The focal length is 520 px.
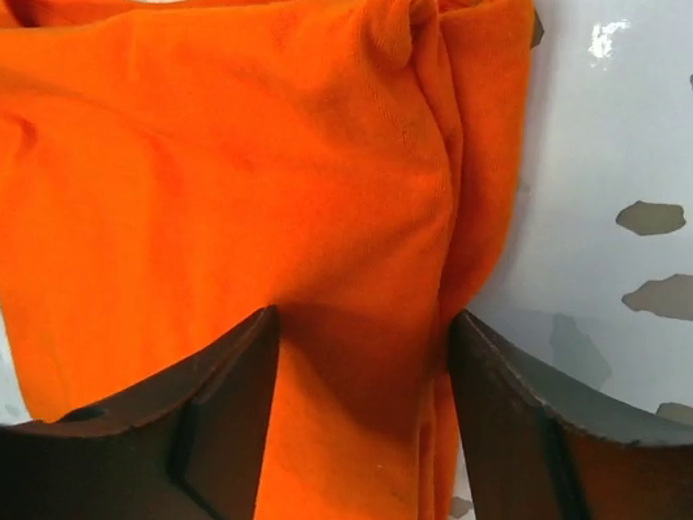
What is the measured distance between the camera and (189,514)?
0.254ft

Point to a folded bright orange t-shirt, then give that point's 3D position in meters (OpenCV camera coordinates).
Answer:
(200, 173), at (-0.044, -0.026, 0.156)

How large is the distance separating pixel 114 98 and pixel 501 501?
5.67 inches

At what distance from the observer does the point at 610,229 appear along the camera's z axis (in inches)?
4.76

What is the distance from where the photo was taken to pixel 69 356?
0.696 ft

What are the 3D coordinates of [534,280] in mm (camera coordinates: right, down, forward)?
(50, 5, 134)

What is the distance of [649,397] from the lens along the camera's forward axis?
0.421ft

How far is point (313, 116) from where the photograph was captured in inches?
4.75

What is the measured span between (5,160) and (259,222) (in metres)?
0.129

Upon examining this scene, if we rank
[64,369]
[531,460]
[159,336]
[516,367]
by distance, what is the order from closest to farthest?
[531,460]
[516,367]
[159,336]
[64,369]

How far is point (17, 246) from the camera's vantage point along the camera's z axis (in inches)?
8.48

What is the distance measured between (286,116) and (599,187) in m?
0.077

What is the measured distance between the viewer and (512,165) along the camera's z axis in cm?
12.2

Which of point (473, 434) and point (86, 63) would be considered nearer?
point (473, 434)

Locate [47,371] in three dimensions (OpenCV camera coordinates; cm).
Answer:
(-13.1, 4.9, 22.9)

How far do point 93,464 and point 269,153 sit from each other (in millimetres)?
99

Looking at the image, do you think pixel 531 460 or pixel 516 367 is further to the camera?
pixel 516 367

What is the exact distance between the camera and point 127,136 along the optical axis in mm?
166
